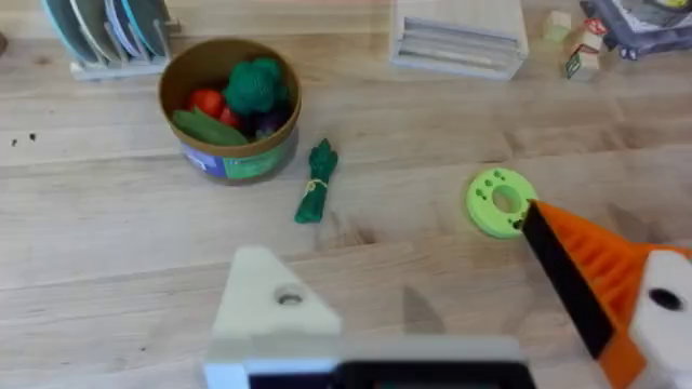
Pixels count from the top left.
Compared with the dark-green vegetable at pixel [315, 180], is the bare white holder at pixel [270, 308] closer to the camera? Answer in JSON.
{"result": true}
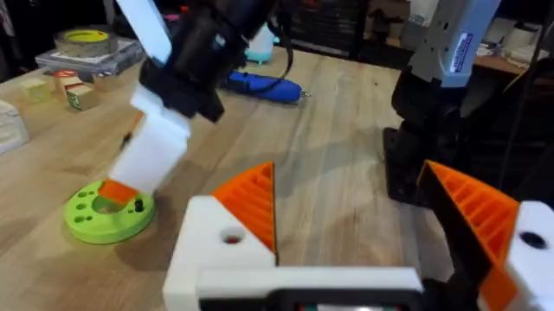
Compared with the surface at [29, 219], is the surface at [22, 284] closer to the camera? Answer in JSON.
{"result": true}
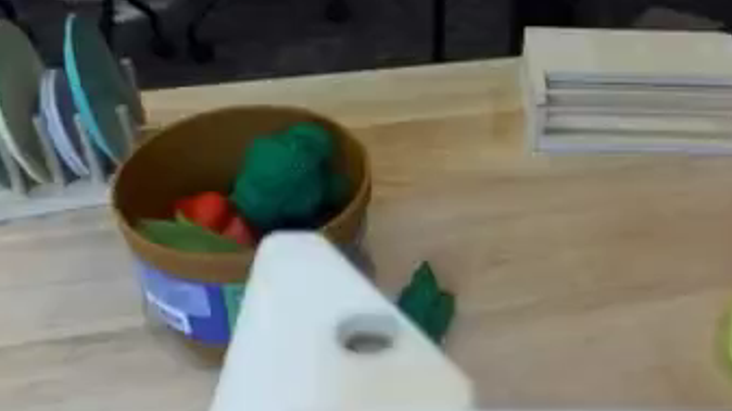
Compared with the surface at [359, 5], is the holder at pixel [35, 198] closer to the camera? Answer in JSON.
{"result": true}
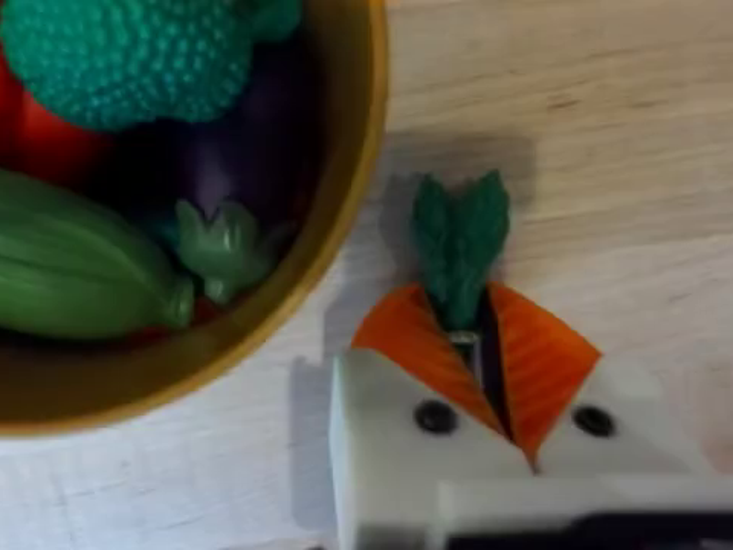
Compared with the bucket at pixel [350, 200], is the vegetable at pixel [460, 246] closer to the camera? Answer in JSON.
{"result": false}
